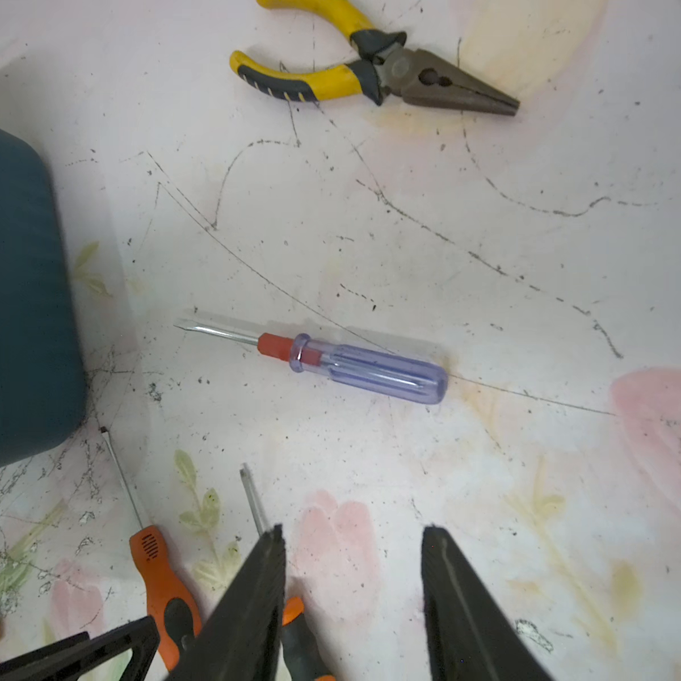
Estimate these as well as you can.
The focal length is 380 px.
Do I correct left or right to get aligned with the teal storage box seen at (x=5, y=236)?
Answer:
left
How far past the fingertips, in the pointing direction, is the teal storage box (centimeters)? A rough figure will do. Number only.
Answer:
18
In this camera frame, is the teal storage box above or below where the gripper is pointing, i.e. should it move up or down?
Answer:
up
